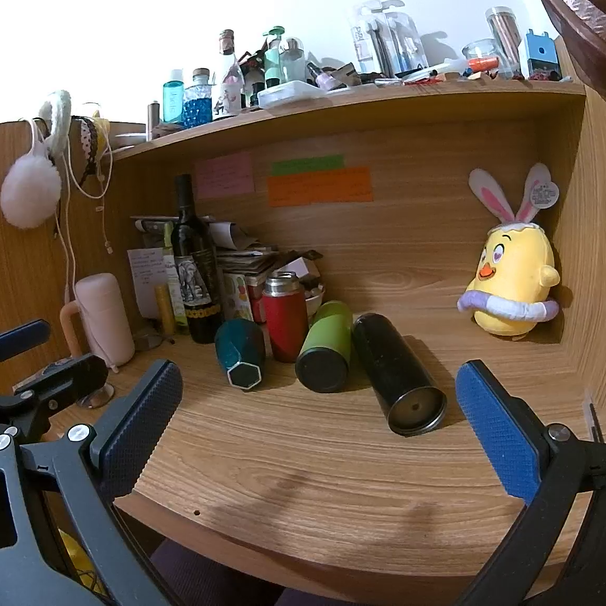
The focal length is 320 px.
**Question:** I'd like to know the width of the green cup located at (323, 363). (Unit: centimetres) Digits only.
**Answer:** 5.8

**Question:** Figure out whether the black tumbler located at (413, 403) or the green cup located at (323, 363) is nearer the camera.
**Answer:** black tumbler

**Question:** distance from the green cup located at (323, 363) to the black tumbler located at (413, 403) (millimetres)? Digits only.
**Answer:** 124

